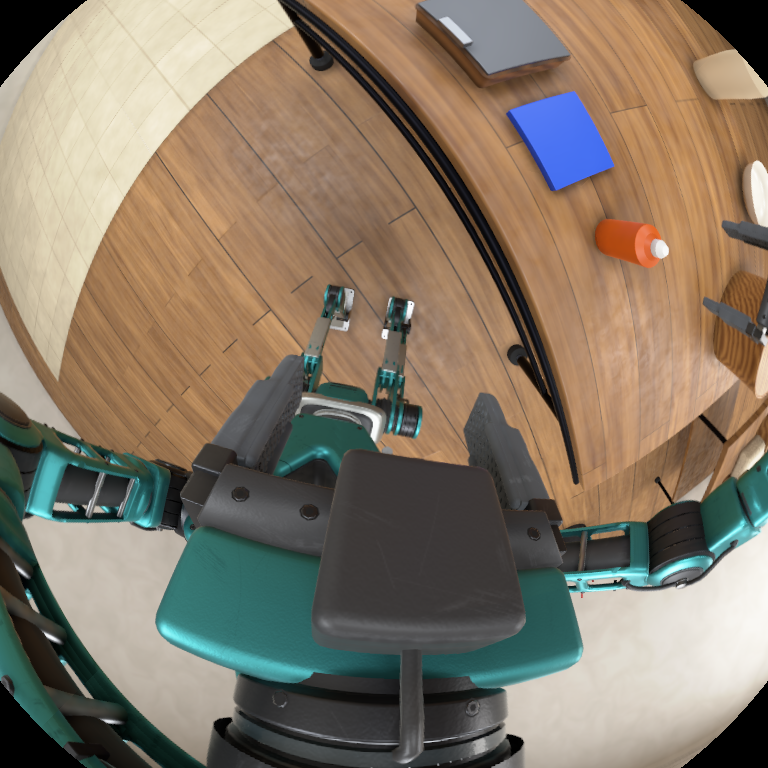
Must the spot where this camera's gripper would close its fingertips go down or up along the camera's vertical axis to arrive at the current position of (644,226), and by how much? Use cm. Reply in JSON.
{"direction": "up", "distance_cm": 23.8}

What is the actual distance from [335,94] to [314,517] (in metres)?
1.496

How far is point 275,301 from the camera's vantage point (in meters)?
1.330

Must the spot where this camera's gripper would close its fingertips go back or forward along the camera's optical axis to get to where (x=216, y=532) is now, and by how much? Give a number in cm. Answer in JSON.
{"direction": "back", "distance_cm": 10.7}

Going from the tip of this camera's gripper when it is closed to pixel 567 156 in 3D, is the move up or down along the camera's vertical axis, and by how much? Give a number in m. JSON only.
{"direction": "up", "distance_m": 0.369}

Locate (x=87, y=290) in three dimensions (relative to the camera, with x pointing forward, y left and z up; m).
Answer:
(1.249, 2.136, 0.674)

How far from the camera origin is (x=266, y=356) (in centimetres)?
148.8

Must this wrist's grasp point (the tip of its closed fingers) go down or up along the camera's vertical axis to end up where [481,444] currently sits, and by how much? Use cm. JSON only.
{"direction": "down", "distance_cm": 2.3}

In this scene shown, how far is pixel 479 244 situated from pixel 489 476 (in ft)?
2.970

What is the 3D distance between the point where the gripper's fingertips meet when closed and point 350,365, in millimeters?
1354

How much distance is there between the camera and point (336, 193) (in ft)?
3.496

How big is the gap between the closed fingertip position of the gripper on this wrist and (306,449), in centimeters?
31.8

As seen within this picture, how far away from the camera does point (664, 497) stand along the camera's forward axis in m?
2.201

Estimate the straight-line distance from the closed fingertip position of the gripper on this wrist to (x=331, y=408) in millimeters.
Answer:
471

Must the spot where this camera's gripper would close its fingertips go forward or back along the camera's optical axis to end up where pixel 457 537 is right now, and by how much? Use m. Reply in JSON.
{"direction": "back", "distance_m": 0.117}

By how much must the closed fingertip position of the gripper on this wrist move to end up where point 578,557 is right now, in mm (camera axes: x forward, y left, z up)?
(82, -219, -191)

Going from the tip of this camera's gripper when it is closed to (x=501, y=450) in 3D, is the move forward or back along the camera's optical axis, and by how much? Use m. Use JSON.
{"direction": "back", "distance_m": 0.044}

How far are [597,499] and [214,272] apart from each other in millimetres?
3426

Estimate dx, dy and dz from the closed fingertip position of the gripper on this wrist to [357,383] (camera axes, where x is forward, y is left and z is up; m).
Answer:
(1.392, 0.144, 0.009)

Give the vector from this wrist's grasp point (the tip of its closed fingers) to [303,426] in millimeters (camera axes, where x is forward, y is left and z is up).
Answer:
(318, 138, -65)
